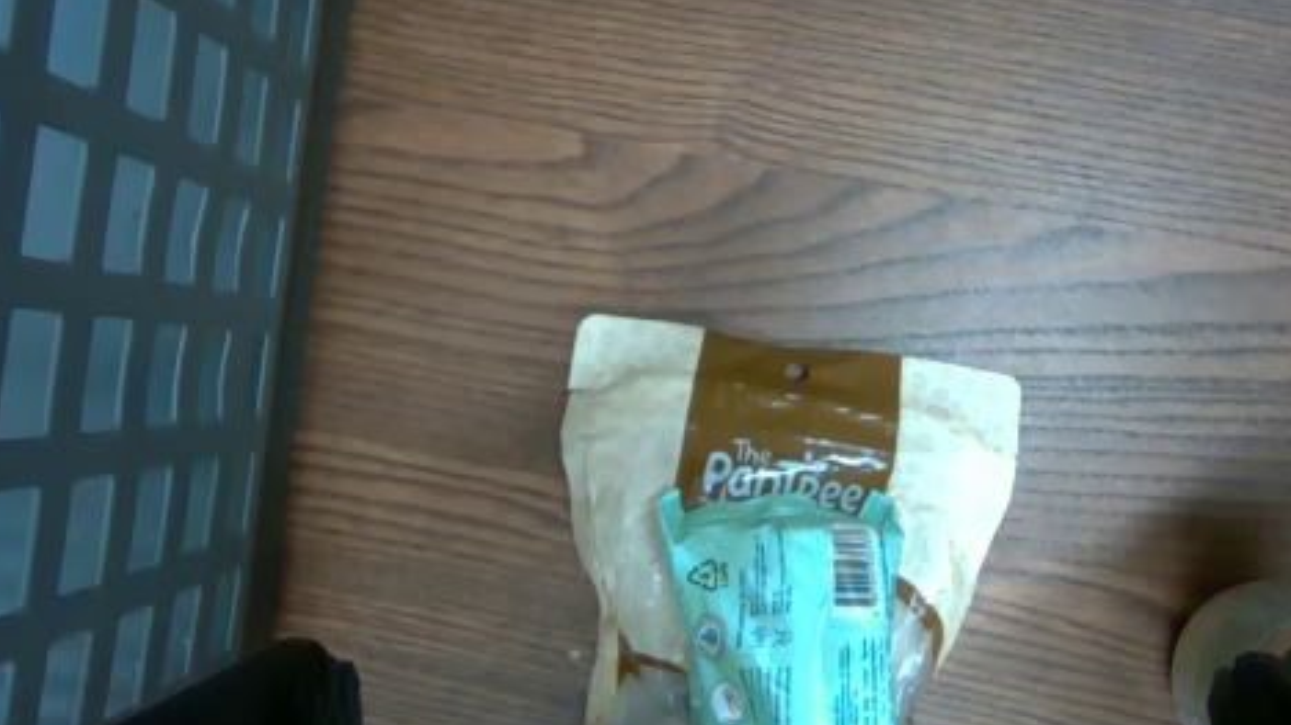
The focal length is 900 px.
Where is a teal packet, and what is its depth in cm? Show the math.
Location: (782, 563)
Endpoints: (689, 683), (893, 678)
Size in the image = sqrt((893 - 689)^2 + (683 - 678)^2) = 204 px
True size: about 6.1 cm
Depth = focal length * true size / size in the image = 900 * 6.1 / 204 = 26.9 cm
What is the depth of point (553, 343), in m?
0.32
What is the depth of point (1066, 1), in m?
0.32
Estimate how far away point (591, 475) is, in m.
0.29
